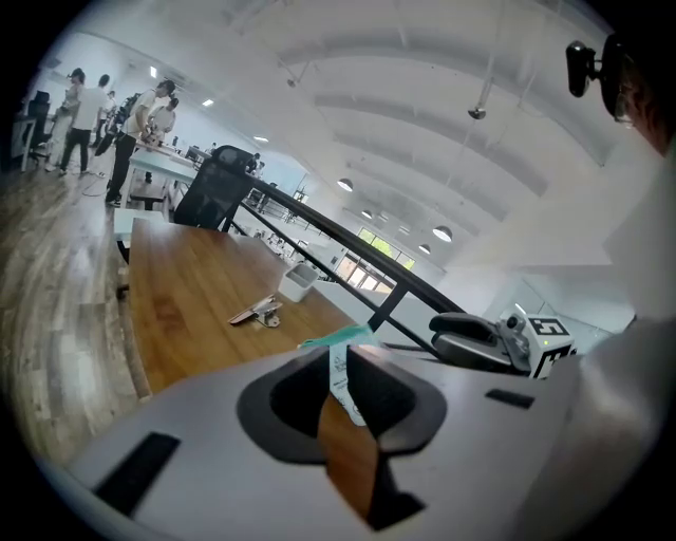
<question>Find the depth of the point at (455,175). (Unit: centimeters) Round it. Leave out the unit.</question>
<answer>290</answer>
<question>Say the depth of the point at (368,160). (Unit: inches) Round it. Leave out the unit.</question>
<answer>175</answer>
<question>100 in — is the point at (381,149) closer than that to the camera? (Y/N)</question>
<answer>N</answer>
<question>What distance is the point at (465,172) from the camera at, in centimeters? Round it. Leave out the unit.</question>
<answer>262</answer>
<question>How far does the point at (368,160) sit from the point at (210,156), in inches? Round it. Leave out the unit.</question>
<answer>192</answer>
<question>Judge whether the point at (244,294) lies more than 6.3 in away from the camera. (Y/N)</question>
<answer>Y</answer>
